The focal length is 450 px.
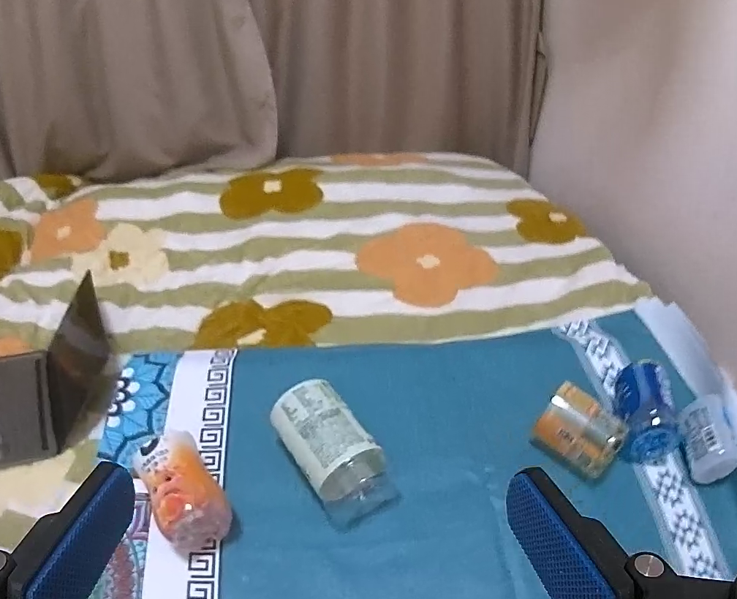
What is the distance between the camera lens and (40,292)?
0.817 meters

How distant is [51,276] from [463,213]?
3.335ft

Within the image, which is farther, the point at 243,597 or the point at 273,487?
the point at 273,487

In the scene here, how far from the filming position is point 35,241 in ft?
3.240

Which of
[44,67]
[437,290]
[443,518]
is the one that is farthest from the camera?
[44,67]

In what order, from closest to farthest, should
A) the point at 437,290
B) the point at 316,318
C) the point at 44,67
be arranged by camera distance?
the point at 316,318 < the point at 437,290 < the point at 44,67

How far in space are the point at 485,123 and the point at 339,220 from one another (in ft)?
2.765

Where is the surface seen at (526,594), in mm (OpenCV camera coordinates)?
(132, 226, 284)

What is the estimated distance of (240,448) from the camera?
0.380 m

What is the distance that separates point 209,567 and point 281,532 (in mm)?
66

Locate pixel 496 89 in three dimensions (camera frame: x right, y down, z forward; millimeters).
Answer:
(468, -756, 1456)

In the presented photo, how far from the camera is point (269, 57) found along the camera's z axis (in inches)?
48.19

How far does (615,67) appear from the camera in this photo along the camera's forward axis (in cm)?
101.6

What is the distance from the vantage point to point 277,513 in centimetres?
33.4

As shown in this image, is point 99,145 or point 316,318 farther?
point 99,145

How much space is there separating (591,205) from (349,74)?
2.827 feet

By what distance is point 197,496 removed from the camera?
283mm

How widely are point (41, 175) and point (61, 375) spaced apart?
912 millimetres

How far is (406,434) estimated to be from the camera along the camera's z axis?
405mm

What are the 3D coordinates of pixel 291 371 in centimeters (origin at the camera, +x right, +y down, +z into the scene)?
(-7.9, 7.4, 45.8)

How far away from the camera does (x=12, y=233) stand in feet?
3.159

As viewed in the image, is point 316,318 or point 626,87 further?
point 626,87

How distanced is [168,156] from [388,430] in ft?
4.130
